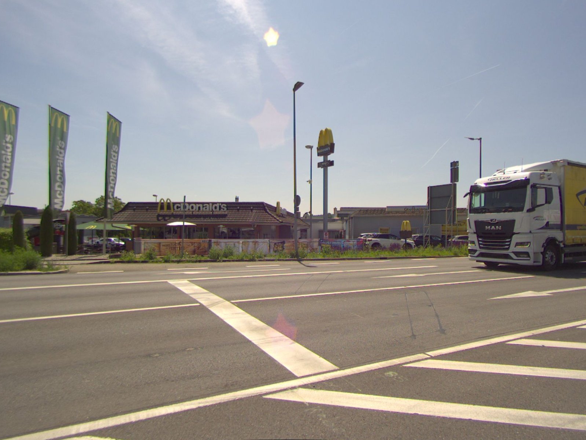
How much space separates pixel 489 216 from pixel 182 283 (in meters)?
11.4

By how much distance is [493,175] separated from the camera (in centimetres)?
1448

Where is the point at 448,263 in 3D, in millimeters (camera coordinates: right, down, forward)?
(7002, 1862, 16332)

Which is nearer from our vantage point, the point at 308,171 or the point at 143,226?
the point at 308,171

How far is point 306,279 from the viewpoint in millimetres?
10450

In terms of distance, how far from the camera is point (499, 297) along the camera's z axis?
25.8 feet

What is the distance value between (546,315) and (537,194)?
26.3ft

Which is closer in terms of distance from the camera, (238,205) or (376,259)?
(376,259)

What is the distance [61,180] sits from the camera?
76.9 feet

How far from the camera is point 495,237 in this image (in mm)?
13763

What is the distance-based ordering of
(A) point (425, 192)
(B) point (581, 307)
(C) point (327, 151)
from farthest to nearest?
(C) point (327, 151)
(A) point (425, 192)
(B) point (581, 307)

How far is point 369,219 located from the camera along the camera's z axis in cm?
4089

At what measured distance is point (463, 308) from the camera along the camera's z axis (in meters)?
6.85

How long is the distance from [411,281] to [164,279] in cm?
722

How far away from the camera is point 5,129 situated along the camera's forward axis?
22034 mm

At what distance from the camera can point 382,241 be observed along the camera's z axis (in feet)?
102

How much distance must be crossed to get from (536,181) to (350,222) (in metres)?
28.3

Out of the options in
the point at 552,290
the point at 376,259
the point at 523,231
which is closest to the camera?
the point at 552,290

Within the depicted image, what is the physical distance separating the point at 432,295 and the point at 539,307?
1942mm

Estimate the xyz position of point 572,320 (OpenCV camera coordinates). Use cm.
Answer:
(467, 161, 604)

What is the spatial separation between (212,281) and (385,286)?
15.6 feet

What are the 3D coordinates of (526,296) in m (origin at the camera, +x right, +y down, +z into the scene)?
(5.23, 1.64, 8.12)
